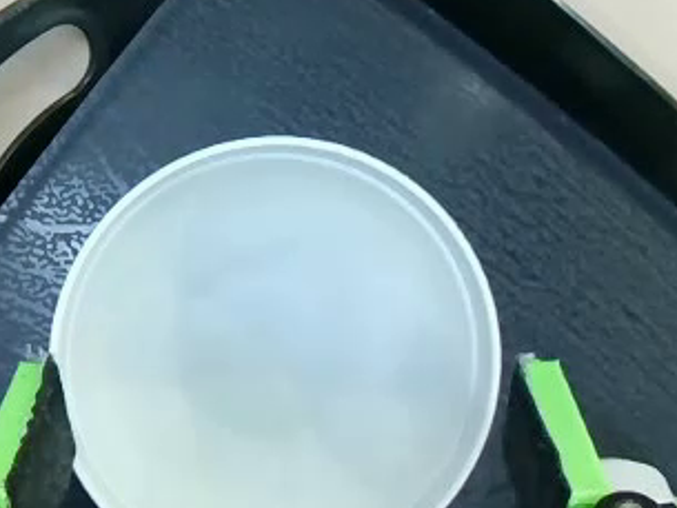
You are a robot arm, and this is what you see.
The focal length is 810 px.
What's the range from the camera to the spot at (425, 391) in m? Leave out the unit. 0.211
What's the as-the-crow-flies distance from the spot at (425, 391) to the spot at (165, 123) in m? Leave out the unit. 0.115
Now find how far the small whitish grey round bowl at (271, 356) is from the spot at (329, 134). In m, please. Leave out the unit. 0.083
So how far away from us is the small whitish grey round bowl at (271, 356) in this picture in m? Leave out the unit. 0.208
Any idea how far the spot at (502, 103) is from the spot at (413, 7) in m? Leave out the unit. 0.045
Depth reading at the spot at (413, 7) in m? Leave out the unit. 0.267
What's the depth of the spot at (522, 280) in this frame in m? Leave out the unit. 0.270
